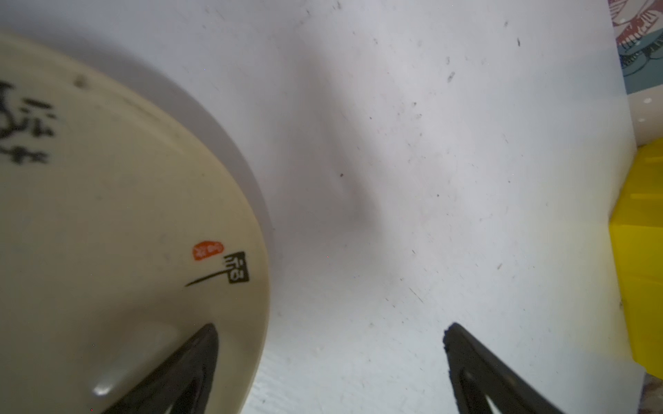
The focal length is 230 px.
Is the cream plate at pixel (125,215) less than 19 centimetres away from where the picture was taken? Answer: yes
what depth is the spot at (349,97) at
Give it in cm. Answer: ~12.6 centimetres
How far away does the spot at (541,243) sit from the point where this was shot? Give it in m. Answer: ~0.246 metres
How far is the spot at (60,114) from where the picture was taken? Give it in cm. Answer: ~7.0 centimetres
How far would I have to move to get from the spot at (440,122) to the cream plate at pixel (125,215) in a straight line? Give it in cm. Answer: ~17.8 centimetres
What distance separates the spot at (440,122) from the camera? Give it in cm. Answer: ~16.3 centimetres
